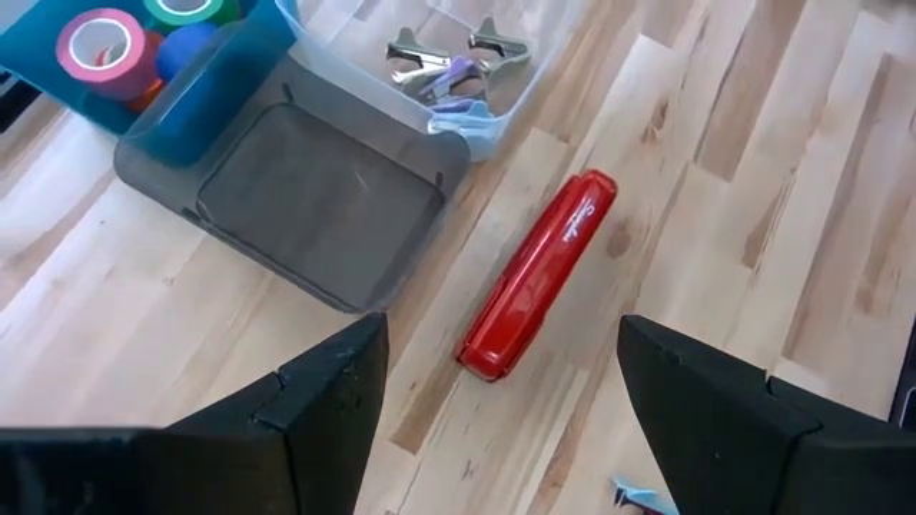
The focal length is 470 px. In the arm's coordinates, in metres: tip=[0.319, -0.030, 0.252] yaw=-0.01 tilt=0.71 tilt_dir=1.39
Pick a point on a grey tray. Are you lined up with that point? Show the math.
Grey tray: at (317, 193)
Going straight down, the gripper lands at: (428, 400)
Offset right in the picture ≈ -0.093 m
Offset up in the picture ≈ 0.158 m
Picture right, in the arm's axes = (cos(yaw), sin(yaw)) = (cos(-0.01), sin(-0.01)) = (1.000, -0.010)
Picture up, in the arm's axes = (-sin(yaw), cos(yaw)) = (0.010, 1.000)
Move = offset right · picture right + offset up · picture up = -0.093 · (1.000, -0.010) + 0.158 · (0.010, 1.000) = (-0.091, 0.159) m
Target = tip + move = (0.319, -0.030) + (-0.091, 0.159) = (0.228, 0.129) m
Distance to move = √((-0.091)² + 0.159²) = 0.183 m
Lined up (within 0.02 m)? 0.183 ≥ 0.02, so no
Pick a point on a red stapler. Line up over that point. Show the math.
Red stapler: at (540, 276)
Going straight down, the gripper lands at: (428, 400)
Offset right in the picture ≈ 0.070 m
Offset up in the picture ≈ 0.077 m
Picture right, in the arm's axes = (cos(yaw), sin(yaw)) = (cos(-0.01), sin(-0.01)) = (1.000, -0.010)
Picture up, in the arm's axes = (-sin(yaw), cos(yaw)) = (0.010, 1.000)
Move = offset right · picture right + offset up · picture up = 0.070 · (1.000, -0.010) + 0.077 · (0.010, 1.000) = (0.071, 0.076) m
Target = tip + move = (0.319, -0.030) + (0.071, 0.076) = (0.390, 0.046) m
Distance to move = √(0.071² + 0.076²) = 0.104 m
Lined up to begin with (within 0.02 m)? 0.104 ≥ 0.02, so no
